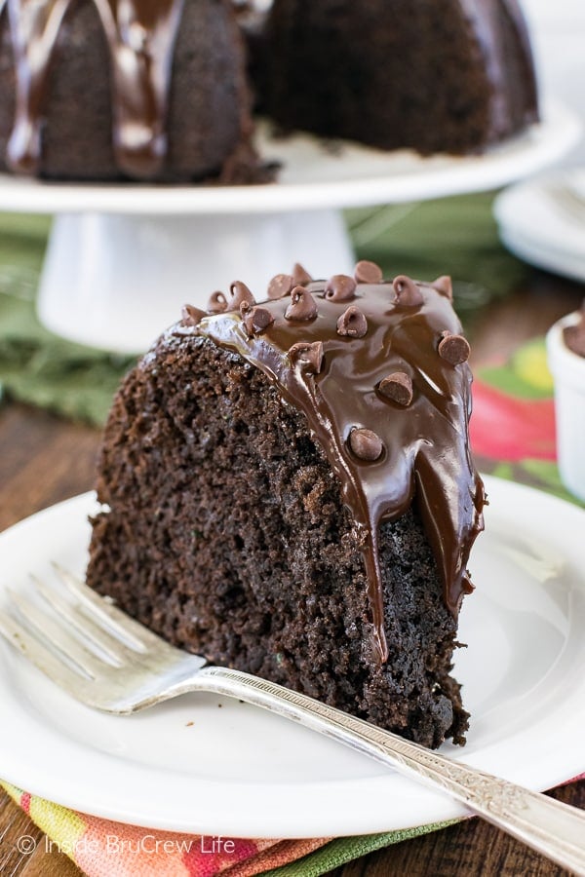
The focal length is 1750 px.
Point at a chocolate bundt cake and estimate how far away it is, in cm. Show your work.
Position in the image: (301, 492)
Opposite edges: (274, 278), (348, 710)
Size in pixels = √((348 - 274)² + (710 - 278)²) = 438 px
True size ≈ 9.3 cm
Distance from the camera = focal length · true size / size in pixels = 1750 · 9.3 / 438 = 37.2 cm
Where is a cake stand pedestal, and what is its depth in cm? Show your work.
Position in the image: (172, 266)
Opposite edges: (40, 292), (344, 231)
Size in pixels = √((344 - 40)² + (292 - 231)²) = 310 px
True size ≈ 11.3 cm
Distance from the camera = focal length · true size / size in pixels = 1750 · 11.3 / 310 = 63.8 cm
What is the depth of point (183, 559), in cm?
40.4
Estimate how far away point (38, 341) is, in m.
0.635
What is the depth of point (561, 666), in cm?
37.2
